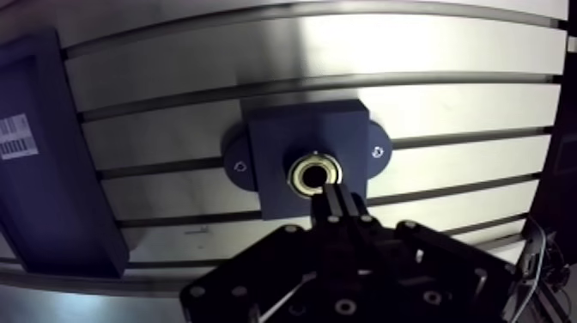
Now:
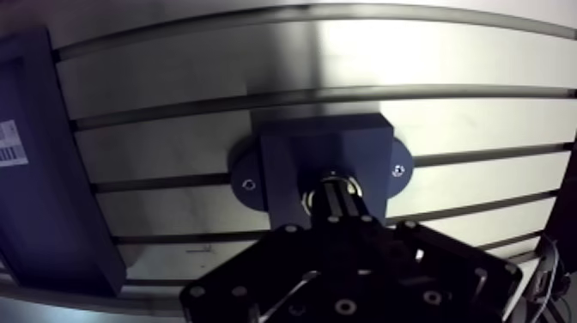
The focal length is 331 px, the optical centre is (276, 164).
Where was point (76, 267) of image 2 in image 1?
[82, 252]
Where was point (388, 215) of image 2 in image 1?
[368, 196]
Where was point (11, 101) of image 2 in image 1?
[22, 97]
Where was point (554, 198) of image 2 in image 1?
[537, 181]
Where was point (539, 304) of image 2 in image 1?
[529, 287]
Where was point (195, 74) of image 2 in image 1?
[190, 68]
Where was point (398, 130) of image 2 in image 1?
[375, 114]
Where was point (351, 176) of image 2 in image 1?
[332, 156]
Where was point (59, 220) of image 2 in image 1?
[66, 206]
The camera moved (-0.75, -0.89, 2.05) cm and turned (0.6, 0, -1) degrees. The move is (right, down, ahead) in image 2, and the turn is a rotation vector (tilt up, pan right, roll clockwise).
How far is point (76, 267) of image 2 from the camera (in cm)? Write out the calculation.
Same point in image 1: (82, 252)
Lens distortion: too large to triangulate
Estimated depth ~ 24.2 cm
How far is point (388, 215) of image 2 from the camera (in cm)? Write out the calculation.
Same point in image 1: (368, 196)
Lens distortion: too large to triangulate
Estimated depth ~ 23.2 cm
